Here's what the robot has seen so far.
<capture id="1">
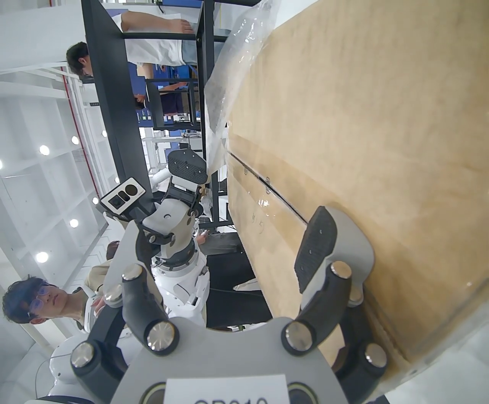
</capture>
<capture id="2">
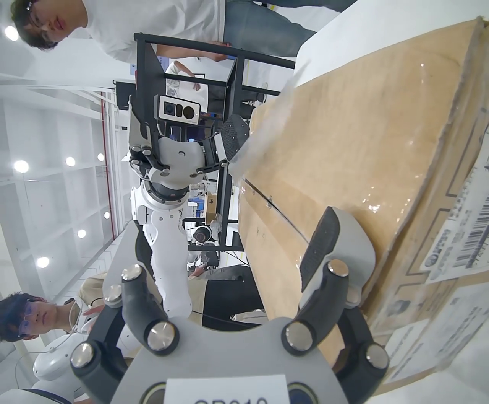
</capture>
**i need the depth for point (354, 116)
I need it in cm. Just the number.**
9.1

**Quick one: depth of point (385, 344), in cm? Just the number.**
10.1

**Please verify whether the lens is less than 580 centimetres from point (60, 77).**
yes

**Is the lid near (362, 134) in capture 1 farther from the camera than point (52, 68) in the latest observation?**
no

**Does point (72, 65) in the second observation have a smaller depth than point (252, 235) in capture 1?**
no

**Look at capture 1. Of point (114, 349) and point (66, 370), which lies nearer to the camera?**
point (114, 349)

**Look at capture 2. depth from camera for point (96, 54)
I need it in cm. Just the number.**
274.3

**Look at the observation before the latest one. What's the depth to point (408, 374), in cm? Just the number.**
6.3

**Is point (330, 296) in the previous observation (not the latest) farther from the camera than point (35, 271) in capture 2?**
no

